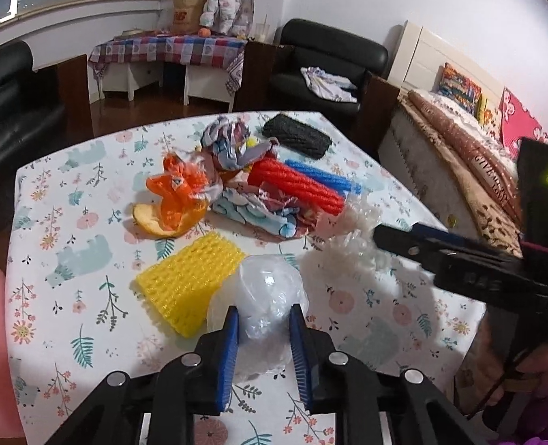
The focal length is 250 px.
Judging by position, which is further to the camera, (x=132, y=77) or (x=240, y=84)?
(x=132, y=77)

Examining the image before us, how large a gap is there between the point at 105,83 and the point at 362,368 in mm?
2403

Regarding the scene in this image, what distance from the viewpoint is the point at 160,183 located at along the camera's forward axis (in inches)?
7.51

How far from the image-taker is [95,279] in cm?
15.5

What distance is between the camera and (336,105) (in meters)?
1.256

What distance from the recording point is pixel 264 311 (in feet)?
0.371

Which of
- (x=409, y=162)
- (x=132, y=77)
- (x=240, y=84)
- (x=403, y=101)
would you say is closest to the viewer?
(x=409, y=162)

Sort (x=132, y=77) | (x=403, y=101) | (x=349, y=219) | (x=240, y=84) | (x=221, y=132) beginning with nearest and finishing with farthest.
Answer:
(x=221, y=132), (x=349, y=219), (x=403, y=101), (x=240, y=84), (x=132, y=77)

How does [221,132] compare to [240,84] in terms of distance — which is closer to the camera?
[221,132]

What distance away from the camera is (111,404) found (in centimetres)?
4.6

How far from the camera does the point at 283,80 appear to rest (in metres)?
1.306

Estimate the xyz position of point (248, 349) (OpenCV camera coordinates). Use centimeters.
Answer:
(-1.2, 6.2, 11.1)

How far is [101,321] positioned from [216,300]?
0.094 metres

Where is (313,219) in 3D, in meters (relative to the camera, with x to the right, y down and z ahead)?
(0.038, -0.003, 0.236)

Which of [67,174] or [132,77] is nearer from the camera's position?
[67,174]

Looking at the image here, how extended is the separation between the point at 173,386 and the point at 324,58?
1971 millimetres

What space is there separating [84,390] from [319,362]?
0.149 m

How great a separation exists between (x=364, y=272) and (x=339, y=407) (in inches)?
6.76

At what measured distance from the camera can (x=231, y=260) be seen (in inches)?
7.31

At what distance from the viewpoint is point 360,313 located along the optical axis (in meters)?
0.185

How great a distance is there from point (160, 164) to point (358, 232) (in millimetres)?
227

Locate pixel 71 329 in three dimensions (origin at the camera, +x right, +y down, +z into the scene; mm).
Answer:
(-144, 71, 122)

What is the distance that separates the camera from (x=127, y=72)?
56.66 inches
